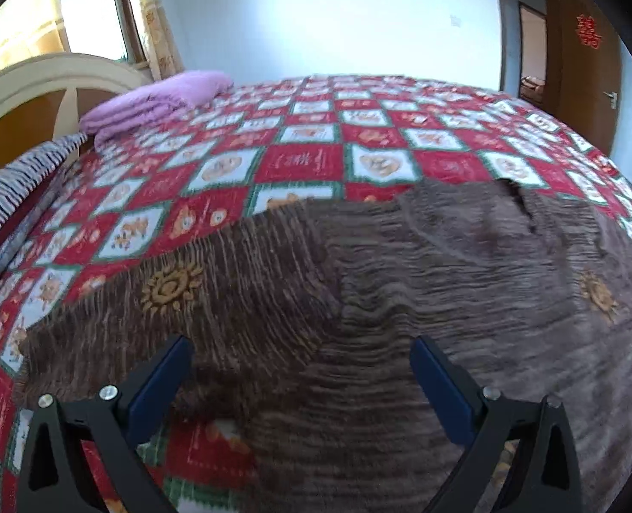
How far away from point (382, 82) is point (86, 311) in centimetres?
87.6

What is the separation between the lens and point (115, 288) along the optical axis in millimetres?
163

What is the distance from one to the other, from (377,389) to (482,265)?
0.372 feet

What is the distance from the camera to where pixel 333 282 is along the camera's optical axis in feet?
0.499

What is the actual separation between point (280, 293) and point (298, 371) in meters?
0.048

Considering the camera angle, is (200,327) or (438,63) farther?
(438,63)

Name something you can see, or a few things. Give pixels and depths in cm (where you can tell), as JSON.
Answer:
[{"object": "brown sweater", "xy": [413, 278], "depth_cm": 15.5}, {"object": "striped pillow", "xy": [10, 188]}, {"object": "folded purple blanket", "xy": [156, 100], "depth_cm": 57.2}, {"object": "red checked bedspread", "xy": [306, 158], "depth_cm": 27.4}]

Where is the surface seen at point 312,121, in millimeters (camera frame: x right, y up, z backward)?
(-3, 211, -371)

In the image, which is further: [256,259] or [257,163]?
[257,163]

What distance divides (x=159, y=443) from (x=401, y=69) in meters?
1.907

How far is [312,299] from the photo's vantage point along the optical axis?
0.475 ft

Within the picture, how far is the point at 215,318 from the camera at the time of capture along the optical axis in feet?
0.461

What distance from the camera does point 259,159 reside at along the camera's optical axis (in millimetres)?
281

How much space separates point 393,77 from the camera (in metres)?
0.746

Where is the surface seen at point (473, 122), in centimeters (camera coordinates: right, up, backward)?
(29.2, 24.4, -36.6)

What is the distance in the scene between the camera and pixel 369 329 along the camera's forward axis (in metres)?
0.132

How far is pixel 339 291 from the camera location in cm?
14.8

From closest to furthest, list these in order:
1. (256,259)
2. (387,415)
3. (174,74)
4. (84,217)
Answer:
(387,415) < (256,259) < (84,217) < (174,74)
